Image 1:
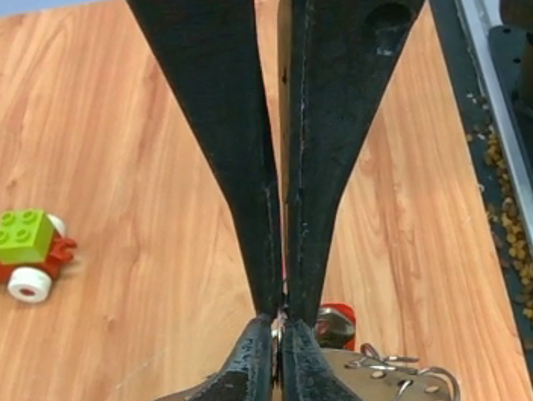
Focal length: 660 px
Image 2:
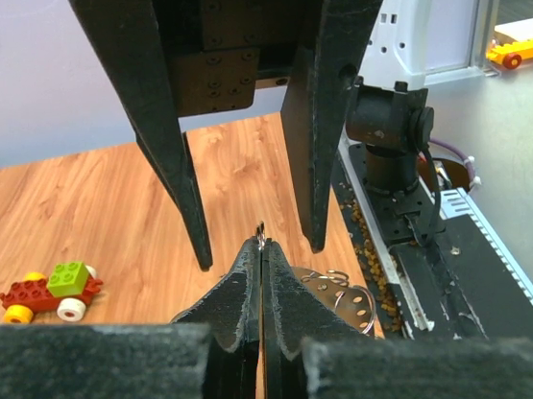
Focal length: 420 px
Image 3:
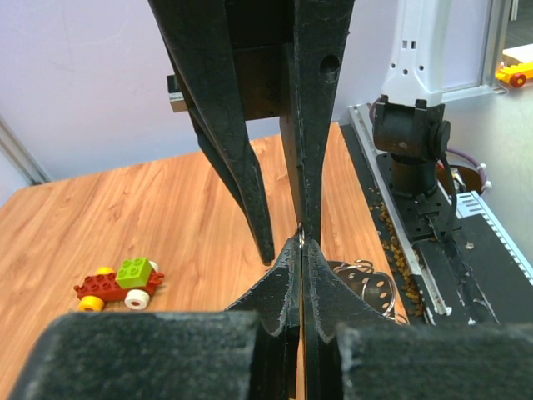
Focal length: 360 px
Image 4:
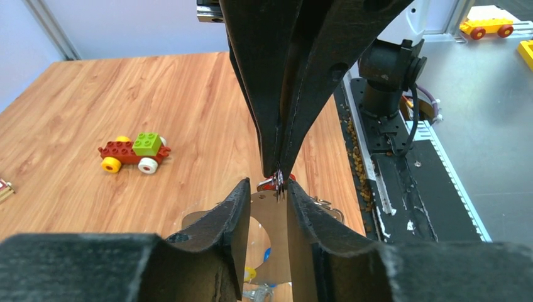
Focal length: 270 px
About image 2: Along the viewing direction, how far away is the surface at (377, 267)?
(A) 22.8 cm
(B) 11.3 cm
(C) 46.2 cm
(C)
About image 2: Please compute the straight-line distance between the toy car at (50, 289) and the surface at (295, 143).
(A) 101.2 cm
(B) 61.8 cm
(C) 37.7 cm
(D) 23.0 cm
(C)
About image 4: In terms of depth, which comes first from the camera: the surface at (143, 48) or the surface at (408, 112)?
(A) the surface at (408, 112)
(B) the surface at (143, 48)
(A)
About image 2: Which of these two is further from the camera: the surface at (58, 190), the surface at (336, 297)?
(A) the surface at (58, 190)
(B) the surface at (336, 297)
(A)
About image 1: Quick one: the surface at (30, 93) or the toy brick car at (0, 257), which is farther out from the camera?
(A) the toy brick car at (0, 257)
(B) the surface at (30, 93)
(B)
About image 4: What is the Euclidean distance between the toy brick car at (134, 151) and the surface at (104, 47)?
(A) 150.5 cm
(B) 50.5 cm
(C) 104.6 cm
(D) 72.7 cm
(B)
